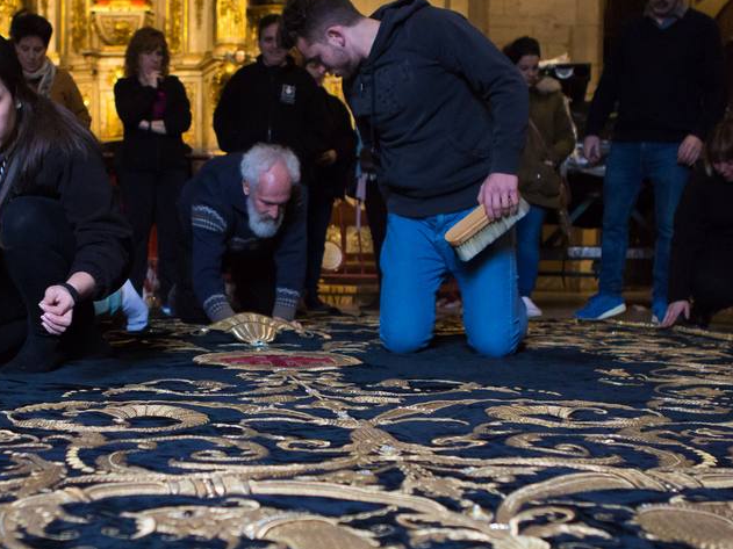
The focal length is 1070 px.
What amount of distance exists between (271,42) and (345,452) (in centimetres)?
436

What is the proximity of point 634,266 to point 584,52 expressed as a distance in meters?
2.25

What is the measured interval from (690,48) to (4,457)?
192 inches

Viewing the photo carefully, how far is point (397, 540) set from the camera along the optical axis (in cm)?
164

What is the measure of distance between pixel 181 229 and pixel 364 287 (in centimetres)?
377

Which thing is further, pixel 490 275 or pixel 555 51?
pixel 555 51

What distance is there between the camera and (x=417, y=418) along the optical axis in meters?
2.74

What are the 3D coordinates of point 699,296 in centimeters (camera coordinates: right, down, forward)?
(172, 12, 585)

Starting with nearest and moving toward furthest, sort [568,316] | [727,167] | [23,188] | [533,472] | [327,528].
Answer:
[327,528] → [533,472] → [23,188] → [727,167] → [568,316]

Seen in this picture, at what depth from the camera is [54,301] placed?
10.1 feet

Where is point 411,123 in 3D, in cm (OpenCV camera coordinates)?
(17, -58, 420)

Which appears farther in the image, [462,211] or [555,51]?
[555,51]

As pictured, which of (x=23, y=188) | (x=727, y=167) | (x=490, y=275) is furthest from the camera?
(x=727, y=167)

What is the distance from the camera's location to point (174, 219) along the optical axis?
20.6ft

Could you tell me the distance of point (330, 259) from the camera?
27.4 feet

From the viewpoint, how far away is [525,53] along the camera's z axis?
6817mm

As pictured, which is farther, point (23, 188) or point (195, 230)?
point (195, 230)

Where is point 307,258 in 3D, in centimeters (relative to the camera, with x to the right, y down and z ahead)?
(-32, -9, 574)

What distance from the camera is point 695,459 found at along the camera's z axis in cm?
230

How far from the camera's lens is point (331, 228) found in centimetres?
986

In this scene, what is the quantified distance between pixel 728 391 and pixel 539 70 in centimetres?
453

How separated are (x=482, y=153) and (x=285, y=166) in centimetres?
87

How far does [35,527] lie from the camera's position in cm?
161
